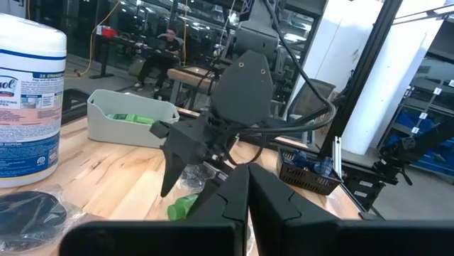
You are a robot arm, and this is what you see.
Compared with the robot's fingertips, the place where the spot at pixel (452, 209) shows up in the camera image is lower.
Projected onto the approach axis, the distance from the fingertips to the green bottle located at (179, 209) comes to 18cm.
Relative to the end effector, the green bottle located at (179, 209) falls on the left.
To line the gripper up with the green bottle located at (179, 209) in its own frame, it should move 8cm left and 17cm down.
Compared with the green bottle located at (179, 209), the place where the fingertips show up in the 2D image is higher.
